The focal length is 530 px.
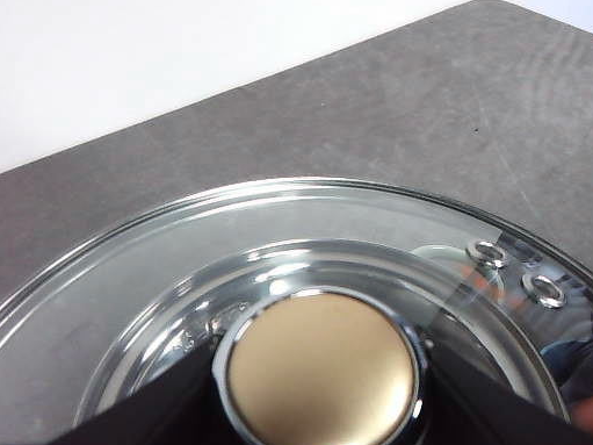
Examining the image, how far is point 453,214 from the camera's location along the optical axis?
191mm

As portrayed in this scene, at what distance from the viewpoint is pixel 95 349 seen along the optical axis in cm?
16.7

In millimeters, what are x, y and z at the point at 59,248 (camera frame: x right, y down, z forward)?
(-249, 27, 569)

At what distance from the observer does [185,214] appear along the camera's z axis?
7.69 inches

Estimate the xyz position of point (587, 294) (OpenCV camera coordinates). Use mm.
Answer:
(92, 23, 163)

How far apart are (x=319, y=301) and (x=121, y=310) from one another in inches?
3.51

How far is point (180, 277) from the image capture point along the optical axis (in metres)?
0.182

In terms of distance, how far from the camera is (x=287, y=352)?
0.337 ft

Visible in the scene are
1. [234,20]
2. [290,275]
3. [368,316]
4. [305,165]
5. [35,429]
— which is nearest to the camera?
[368,316]

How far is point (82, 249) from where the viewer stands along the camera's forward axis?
7.16 inches

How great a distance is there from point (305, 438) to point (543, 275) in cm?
11.5

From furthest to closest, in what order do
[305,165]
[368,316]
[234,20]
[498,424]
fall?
[234,20] > [305,165] > [368,316] > [498,424]

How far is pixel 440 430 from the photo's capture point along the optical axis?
11.0cm

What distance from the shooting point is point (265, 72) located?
2.645ft

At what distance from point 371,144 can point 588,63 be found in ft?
1.274

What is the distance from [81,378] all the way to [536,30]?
3.005 feet

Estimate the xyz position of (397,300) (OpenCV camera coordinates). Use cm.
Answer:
(3.4, 2.6, 17.4)

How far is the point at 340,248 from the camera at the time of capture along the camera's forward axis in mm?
186

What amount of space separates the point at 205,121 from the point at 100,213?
7.62 inches

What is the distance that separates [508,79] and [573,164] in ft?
0.670

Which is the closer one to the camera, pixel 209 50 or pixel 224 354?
pixel 224 354

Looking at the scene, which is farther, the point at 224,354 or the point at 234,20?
the point at 234,20

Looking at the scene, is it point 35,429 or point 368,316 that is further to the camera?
point 35,429
